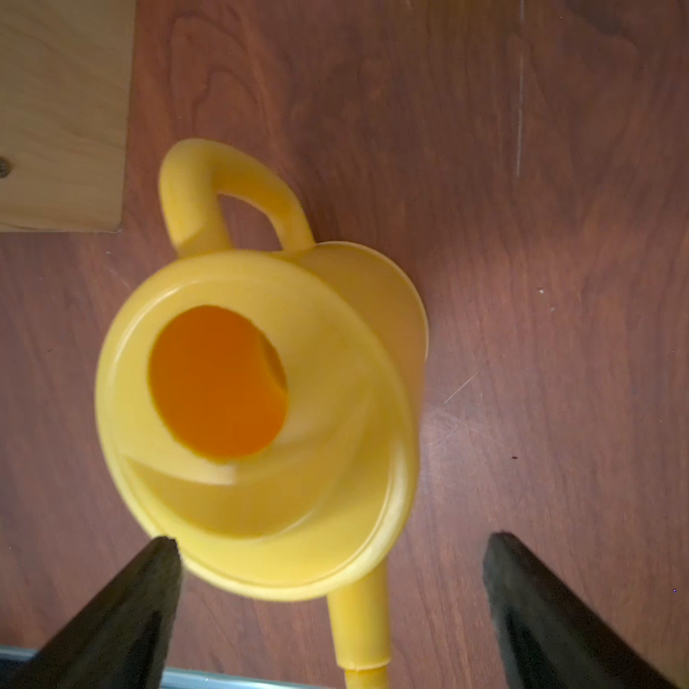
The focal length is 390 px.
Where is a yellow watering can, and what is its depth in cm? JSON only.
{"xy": [272, 518], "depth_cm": 10.8}
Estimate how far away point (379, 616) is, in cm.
12.7
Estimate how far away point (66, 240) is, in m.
0.256
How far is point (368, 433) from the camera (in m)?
0.102
